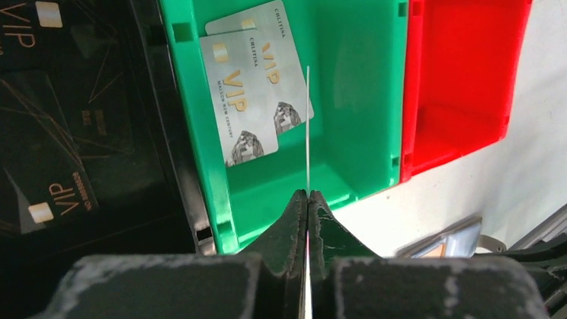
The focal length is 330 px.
**If the fingertips moved straight toward the green plastic bin near x=344, y=8 and could travel 0.059 m, would they reach it?
(a) Yes
(b) No**
b

**Tell me whether the thin card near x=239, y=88 needs to go down or up in the image to reach the green plastic bin near x=344, y=8.
(a) down
(b) up**
b

**Horizontally in the photo, is the path from the thin card to the green plastic bin near x=344, y=8 to the right or to the left?
(a) right
(b) left**
a

**If the gripper were moved 0.04 m forward, would its fingertips stop short of the thin card?
(a) Yes
(b) No**
a

